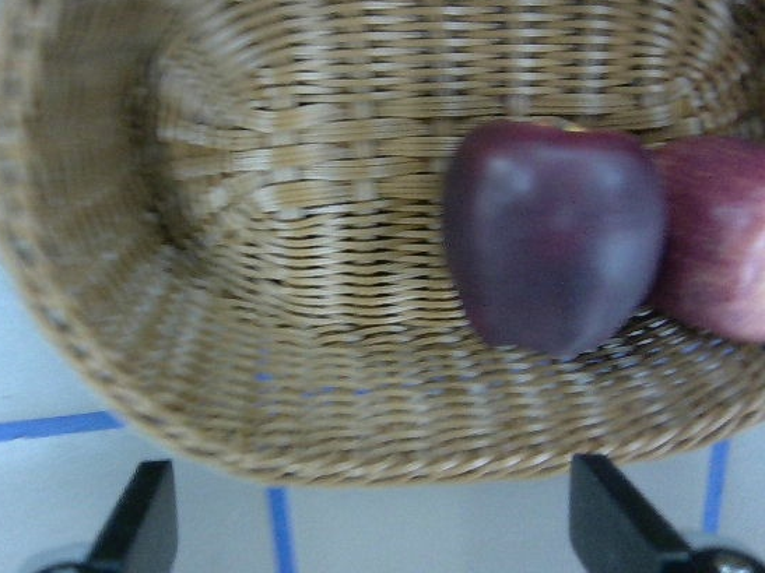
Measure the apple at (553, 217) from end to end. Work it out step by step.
Physical size ≈ 8.2 cm
Endpoints: (539, 349), (563, 128)
Size in pixels = √((563 - 539)² + (349 - 128)²) = 222 px
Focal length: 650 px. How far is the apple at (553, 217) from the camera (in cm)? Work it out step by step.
Distance = focal length × physical size / size in pixels = 650 × 8.2 / 222 = 24.0 cm
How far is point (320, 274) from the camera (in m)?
0.281
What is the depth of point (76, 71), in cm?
21.1
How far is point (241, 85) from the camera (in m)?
0.260
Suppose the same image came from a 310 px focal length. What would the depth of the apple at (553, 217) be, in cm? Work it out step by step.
Distance = focal length × physical size / size in pixels = 310 × 8.2 / 222 = 11.5 cm
